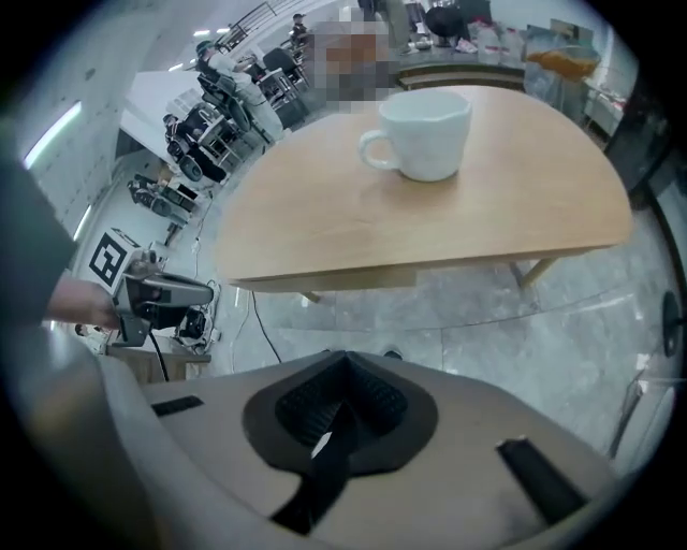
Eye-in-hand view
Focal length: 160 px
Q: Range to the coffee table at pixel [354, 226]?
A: about 21.7 cm
